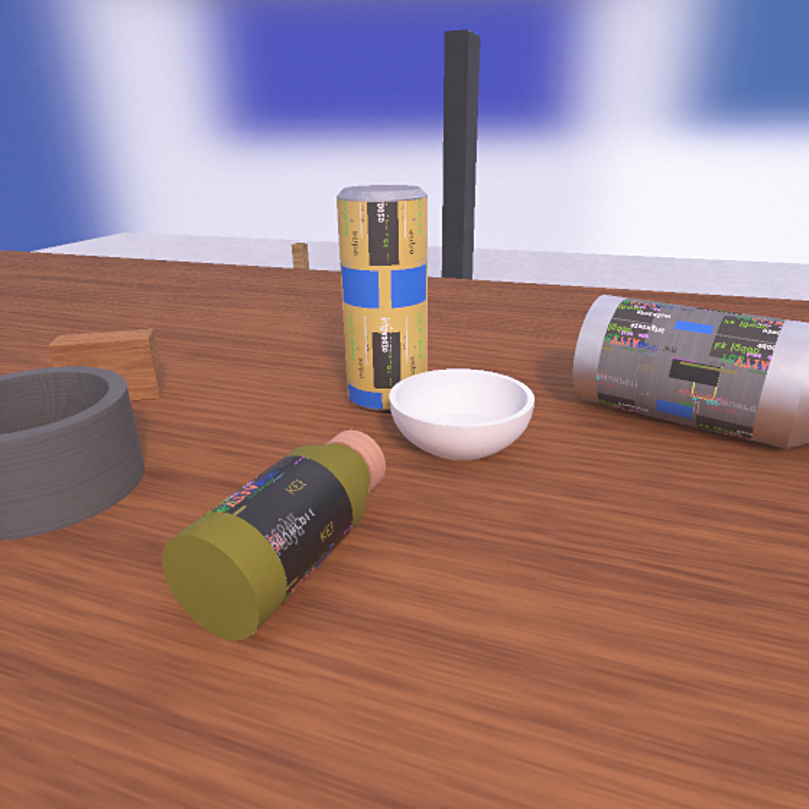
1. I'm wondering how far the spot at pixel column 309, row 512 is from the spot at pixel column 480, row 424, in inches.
about 4 in
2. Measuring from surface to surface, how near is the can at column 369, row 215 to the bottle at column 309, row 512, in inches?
about 3 in
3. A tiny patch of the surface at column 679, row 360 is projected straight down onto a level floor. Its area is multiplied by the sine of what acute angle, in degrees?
about 23°
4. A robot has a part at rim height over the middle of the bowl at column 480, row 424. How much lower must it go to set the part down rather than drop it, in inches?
about 1 in
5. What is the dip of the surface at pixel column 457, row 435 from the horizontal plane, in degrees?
about 82°
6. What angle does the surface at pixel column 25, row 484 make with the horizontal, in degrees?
about 90°
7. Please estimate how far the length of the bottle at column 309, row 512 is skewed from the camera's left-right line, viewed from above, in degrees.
about 63°
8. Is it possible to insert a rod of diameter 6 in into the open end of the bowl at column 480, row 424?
no
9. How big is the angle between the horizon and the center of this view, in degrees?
about 24°
